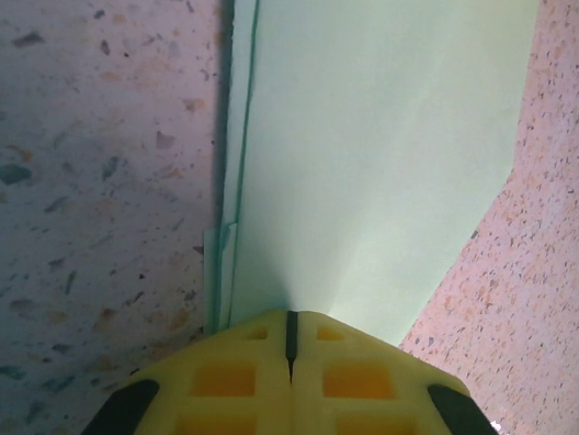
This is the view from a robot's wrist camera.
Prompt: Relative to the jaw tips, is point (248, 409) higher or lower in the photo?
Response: Point (248, 409) is lower in the photo.

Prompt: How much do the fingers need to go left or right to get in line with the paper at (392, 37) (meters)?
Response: Should be 0.020m to the right.

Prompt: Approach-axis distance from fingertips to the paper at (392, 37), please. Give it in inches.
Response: About 1.0in along the axis.

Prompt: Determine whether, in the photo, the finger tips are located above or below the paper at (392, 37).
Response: In the photo, the finger tips are below the paper at (392, 37).

